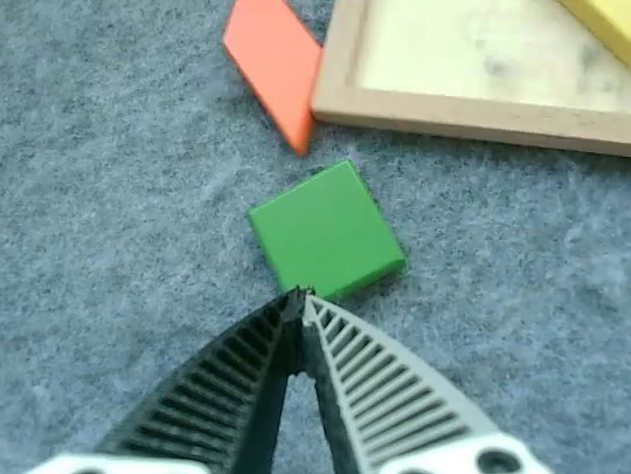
- Please tell me the depth of the green square near (327, 231) as seen from the camera. (in metres) Digits only.
= 0.151
- How much distance separates the camera from the orange parallelogram near (272, 54)? (in metres) Digits only.
= 0.170
- From where this photo was taken, how far away is the surface at (466, 206)? (in metres) Digits only.
= 0.154
- For the surface at (210, 324) and the surface at (257, 338), which is farther from the camera?
= surface at (210, 324)
- What's the distance from my viewpoint to the surface at (136, 54)? (in metres) Digits only.
= 0.192
